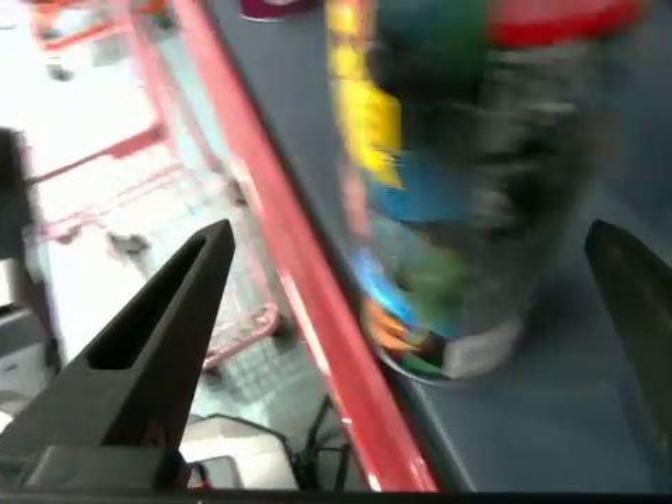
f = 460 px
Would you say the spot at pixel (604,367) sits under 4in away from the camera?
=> no
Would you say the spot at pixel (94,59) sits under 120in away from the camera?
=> yes
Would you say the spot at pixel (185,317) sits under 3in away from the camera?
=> no
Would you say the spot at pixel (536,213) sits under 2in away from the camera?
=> no
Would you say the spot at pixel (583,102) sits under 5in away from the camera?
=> yes
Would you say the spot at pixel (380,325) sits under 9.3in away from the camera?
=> yes
